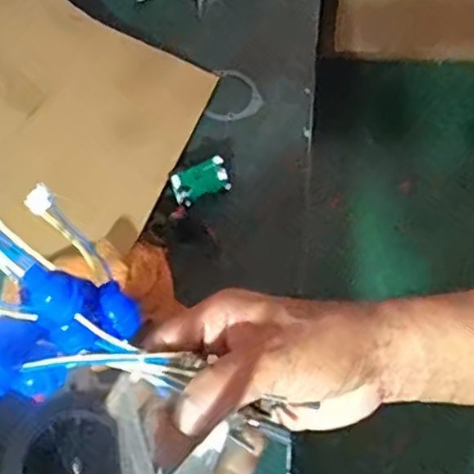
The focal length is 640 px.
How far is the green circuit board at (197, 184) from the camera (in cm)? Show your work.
Edge pixels: (172, 195), (229, 169)
Real span ≈ 8.6 cm
Apparent span = √((229 − 172)² + (195 − 169)²) = 63 px
Distance from the camera = focal length × real span ÷ apparent span = 640 × 8.6 ÷ 63 = 87.4 cm
